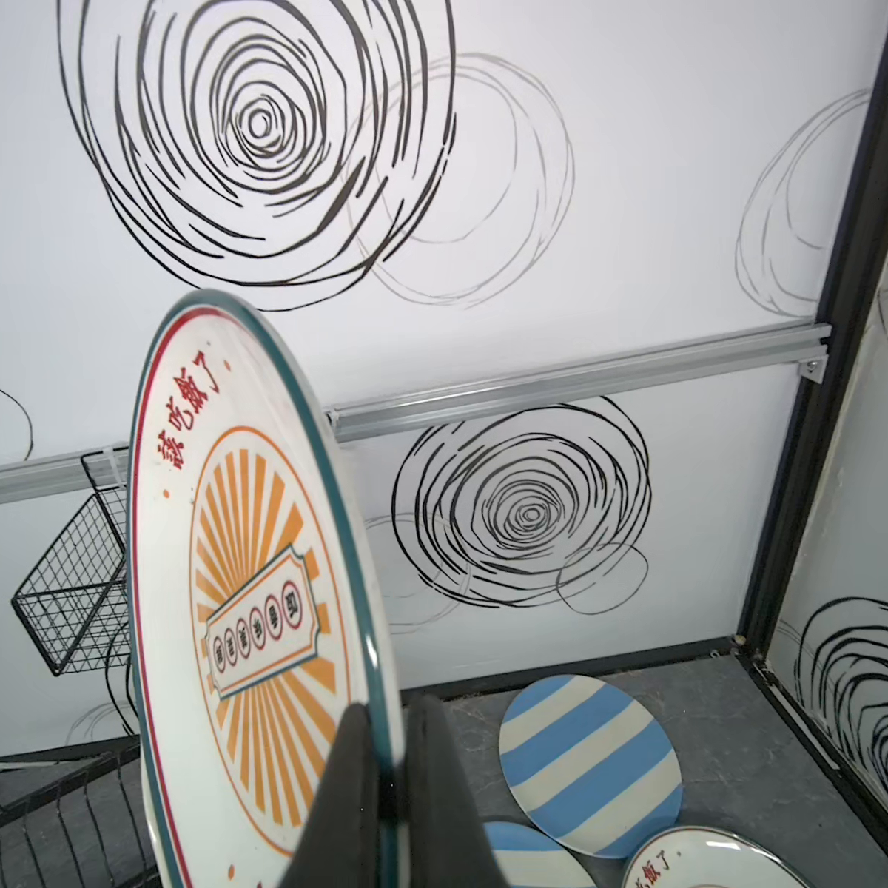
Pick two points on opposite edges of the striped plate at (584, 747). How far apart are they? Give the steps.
Physical span ≈ 19.8 cm
Opposite edges: (528, 815), (649, 713)
Apparent span = √((649 - 528)² + (815 - 713)²) = 158 px
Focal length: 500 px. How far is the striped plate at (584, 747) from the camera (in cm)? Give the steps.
Distance = focal length × physical span / apparent span = 500 × 19.8 / 158 = 62.7 cm
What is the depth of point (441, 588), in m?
0.682
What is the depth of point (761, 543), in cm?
65.5
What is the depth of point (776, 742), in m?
0.584
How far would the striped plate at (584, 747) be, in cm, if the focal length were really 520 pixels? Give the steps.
Distance = focal length × physical span / apparent span = 520 × 19.8 / 158 = 65.2 cm
